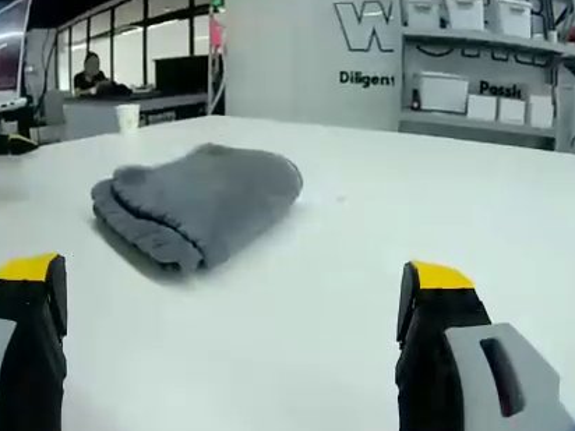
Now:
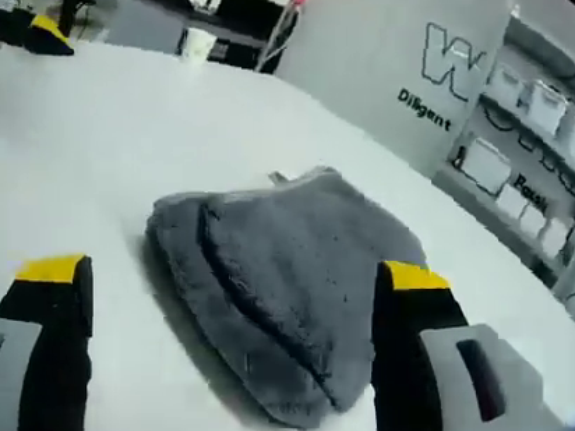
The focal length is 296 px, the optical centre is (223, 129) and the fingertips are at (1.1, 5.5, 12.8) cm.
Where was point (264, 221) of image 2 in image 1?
[156, 179]
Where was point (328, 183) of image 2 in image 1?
[203, 152]
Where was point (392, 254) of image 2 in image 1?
[251, 170]
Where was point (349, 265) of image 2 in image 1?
[211, 183]
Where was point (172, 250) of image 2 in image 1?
[103, 209]
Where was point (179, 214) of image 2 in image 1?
[101, 189]
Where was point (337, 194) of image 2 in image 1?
[210, 154]
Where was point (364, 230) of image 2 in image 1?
[230, 165]
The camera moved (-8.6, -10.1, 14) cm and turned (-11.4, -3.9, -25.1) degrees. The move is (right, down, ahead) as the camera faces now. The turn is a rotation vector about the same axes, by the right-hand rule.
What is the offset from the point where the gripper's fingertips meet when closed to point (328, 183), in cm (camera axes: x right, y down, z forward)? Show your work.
Same point in image 1: (203, 152)
Lens distortion: small
Corrected for the turn = (203, 152) rotated by (11.4, 3.9, 25.1) degrees = (227, 88)
Shift in x = 227 - 328 = -101 px
Pixels from centre = 227 - 223 = 4 px
Depth = (focal length * move right - pixels from centre * move ahead) / shift = (296 * (-8.6) - 4 * 14) / (-101) = (-2545.6 - 56) / (-101) = -2601.6 / (-101) = 25.8 cm
Right of the camera ≈ 9.7 cm
Down from the camera ≈ 5.0 cm
From the fingertips = (right, down, depth) - fingertips = (9.7, 5.0, 25.8) - (1.1, 5.5, 12.8) = (8.6, -0.5, 13.0) cm
Between the fingers? no
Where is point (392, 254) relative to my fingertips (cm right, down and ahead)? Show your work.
Same point in image 1: (251, 170)
Lens distortion: too large to triangulate
Depth by eye ≈ 18.8 cm
Right of the camera ≈ 13.2 cm
Down from the camera ≈ 9.8 cm
From the fingertips = (right, down, depth) - fingertips = (13.2, 9.8, 18.8) - (1.1, 5.5, 12.8) = (12.1, 4.3, 6.0) cm
Between the fingers? no
